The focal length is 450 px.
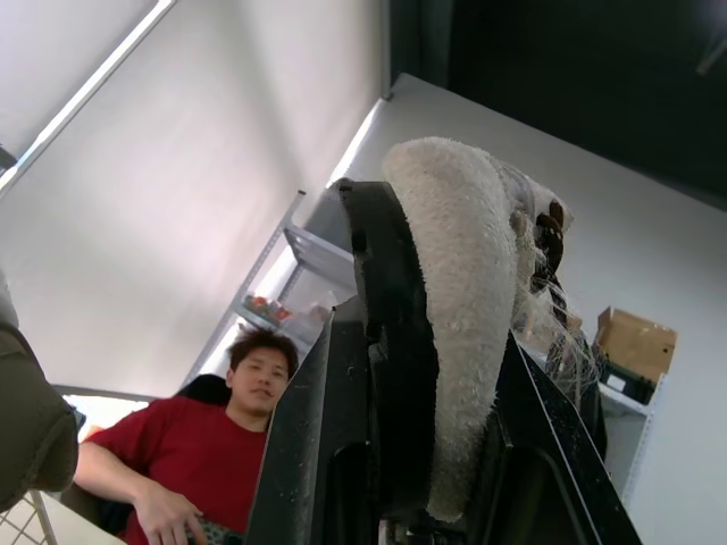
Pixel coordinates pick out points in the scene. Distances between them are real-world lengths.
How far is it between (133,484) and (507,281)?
41.01 inches

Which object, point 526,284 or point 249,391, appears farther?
point 249,391

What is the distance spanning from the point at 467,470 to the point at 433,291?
2.7cm

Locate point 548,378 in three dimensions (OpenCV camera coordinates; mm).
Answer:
(28, 16, 68)

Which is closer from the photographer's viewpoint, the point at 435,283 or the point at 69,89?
the point at 435,283

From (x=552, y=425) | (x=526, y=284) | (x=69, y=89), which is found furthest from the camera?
(x=69, y=89)

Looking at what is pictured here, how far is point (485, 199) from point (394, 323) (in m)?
0.025

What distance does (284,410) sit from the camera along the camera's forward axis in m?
0.063

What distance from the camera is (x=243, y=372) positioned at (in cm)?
118.8

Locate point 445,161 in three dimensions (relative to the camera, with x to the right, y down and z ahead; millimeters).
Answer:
(14, -19, 77)

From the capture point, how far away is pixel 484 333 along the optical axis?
0.063 metres

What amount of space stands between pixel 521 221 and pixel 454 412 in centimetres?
5.2

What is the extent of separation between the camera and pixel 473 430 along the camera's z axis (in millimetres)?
63

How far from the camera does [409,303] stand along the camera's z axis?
6.9cm

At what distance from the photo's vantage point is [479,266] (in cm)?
6.5

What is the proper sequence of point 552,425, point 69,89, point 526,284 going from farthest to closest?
point 69,89 → point 526,284 → point 552,425

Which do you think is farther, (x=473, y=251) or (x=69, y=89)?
(x=69, y=89)

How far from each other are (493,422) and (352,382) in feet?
0.067

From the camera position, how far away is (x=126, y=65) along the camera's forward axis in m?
1.051

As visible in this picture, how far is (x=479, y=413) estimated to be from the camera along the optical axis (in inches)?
2.47

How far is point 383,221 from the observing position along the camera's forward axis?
77mm

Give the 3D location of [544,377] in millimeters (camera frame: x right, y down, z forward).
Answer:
(28, 16, 68)
